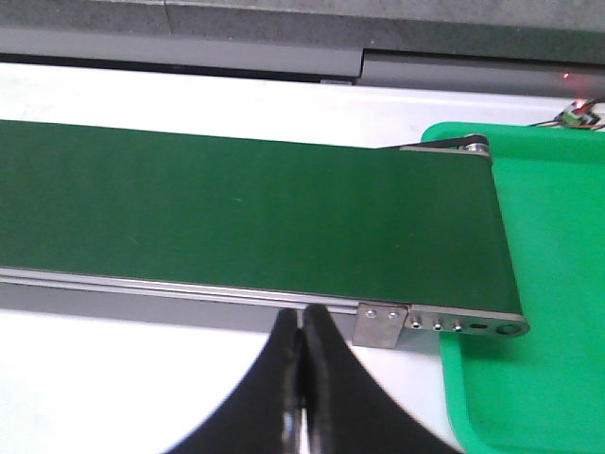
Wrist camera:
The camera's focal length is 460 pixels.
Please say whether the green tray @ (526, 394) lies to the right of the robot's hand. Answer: yes
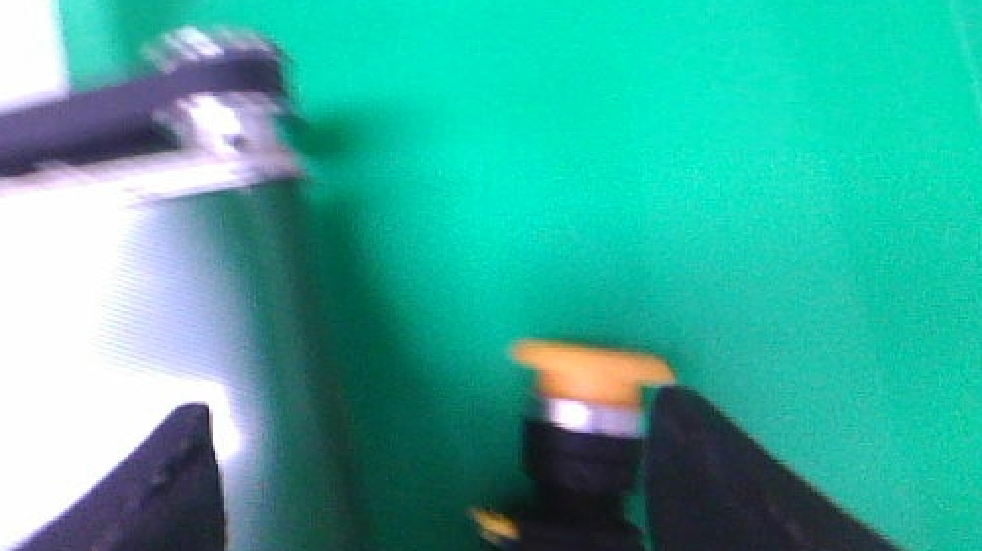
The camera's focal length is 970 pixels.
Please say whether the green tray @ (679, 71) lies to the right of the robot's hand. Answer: yes
